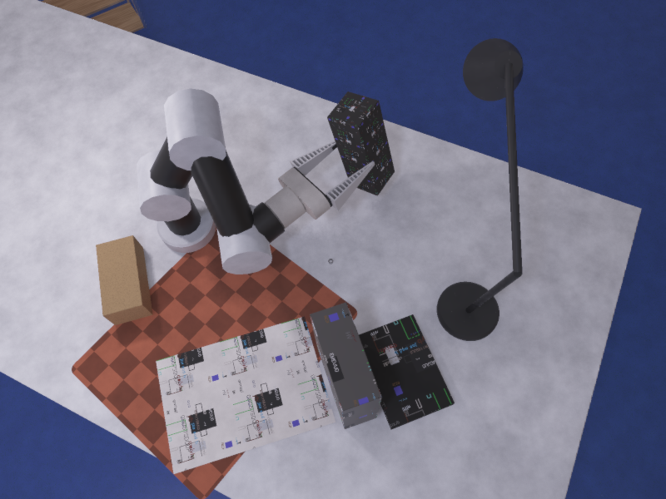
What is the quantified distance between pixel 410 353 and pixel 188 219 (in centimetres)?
50.7

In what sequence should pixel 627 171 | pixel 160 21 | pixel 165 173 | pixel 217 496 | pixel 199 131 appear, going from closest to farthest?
pixel 199 131
pixel 165 173
pixel 217 496
pixel 627 171
pixel 160 21

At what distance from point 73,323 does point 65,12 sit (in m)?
0.92

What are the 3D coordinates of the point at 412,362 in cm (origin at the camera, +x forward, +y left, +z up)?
(98.4, -14.7, -20.9)

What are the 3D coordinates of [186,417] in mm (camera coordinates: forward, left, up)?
(971, 267, -308)

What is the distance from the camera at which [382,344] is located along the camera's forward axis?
1.00 meters

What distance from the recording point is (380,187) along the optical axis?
1.08 metres

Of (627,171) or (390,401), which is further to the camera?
(627,171)

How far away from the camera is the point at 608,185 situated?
6.658 ft

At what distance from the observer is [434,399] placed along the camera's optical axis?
95.3cm

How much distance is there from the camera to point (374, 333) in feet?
3.31

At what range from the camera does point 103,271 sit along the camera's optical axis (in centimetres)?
104.2

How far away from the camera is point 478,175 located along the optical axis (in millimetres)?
1177

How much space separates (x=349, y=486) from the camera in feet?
2.99

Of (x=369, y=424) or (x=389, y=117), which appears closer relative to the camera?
(x=369, y=424)

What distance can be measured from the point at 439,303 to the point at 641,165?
1495 millimetres

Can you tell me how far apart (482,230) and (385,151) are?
27.1cm
